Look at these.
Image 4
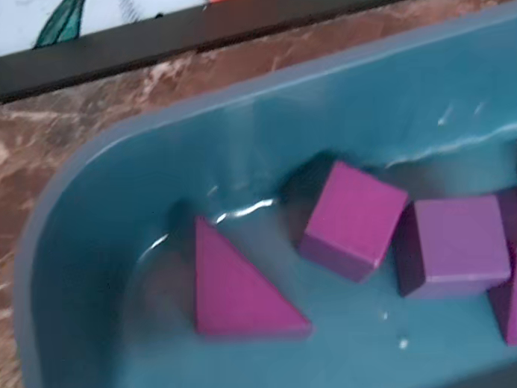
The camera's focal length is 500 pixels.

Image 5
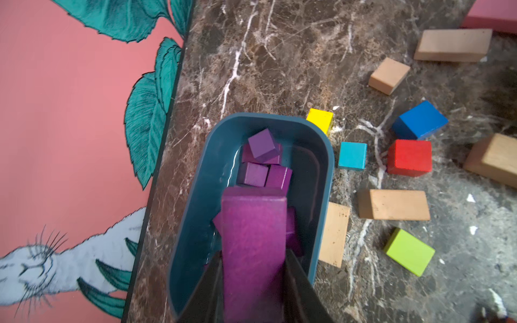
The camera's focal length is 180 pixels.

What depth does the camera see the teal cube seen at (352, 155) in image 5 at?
about 8.7 inches
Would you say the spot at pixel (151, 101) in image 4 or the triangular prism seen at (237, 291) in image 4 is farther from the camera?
the spot at pixel (151, 101) in image 4
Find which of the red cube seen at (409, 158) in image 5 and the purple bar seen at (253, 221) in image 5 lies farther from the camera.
the red cube
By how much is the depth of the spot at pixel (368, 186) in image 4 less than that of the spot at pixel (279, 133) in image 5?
2.5 inches
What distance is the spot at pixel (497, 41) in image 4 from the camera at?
about 7.0 inches
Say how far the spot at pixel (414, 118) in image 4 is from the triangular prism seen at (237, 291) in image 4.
about 3.7 inches
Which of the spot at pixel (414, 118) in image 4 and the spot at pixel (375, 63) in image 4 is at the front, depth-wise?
the spot at pixel (375, 63) in image 4
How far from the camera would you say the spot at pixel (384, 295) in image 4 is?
about 7.9 inches
